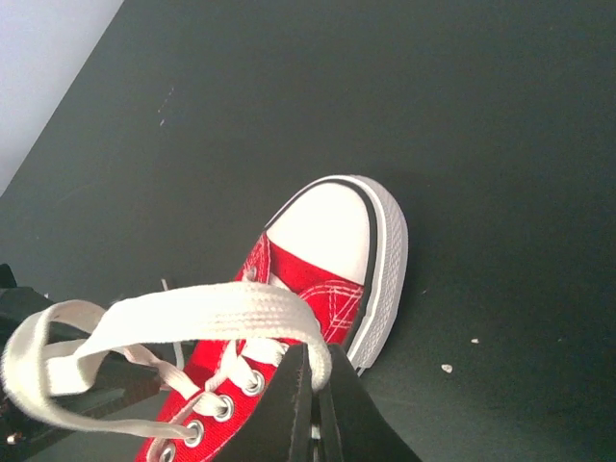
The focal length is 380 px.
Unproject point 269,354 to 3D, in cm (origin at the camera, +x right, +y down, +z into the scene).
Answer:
(-1.4, 5.0, 15.5)

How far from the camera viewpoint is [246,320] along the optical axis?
66mm

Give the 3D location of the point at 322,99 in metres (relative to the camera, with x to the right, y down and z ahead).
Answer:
(0.014, -0.096, 0.272)

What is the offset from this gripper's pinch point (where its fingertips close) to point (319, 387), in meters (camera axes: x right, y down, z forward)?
(0.000, -0.001, -0.018)

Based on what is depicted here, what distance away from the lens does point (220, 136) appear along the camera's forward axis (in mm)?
315

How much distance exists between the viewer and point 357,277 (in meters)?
0.163

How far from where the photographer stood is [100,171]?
1.313 feet

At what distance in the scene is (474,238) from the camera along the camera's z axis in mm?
184

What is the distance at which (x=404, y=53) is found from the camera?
249 millimetres

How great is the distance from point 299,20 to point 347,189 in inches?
8.49

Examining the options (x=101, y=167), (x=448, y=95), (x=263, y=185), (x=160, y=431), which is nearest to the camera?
(x=160, y=431)

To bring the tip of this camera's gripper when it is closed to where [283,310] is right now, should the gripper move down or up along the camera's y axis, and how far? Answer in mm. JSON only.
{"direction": "up", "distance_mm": 18}

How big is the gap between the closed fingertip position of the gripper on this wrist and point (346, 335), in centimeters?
7.0

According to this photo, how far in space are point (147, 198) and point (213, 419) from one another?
0.771 feet

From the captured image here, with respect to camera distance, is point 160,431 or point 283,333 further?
point 160,431

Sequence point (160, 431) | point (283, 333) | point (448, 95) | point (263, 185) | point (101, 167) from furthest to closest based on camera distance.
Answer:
point (101, 167), point (263, 185), point (448, 95), point (160, 431), point (283, 333)

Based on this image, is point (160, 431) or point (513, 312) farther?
point (513, 312)

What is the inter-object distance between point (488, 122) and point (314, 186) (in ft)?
0.333

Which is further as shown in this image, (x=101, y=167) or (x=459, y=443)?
(x=101, y=167)

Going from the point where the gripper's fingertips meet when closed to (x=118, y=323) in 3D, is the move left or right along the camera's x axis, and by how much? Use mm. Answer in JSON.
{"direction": "left", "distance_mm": 36}

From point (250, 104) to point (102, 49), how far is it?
14.52 inches

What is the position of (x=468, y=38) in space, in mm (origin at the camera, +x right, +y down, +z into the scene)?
(101, -119, 229)

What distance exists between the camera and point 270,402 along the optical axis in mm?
65

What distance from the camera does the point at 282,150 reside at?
0.894 ft

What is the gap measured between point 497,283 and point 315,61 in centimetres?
21.2

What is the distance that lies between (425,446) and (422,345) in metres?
0.043

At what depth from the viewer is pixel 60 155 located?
1.548 feet
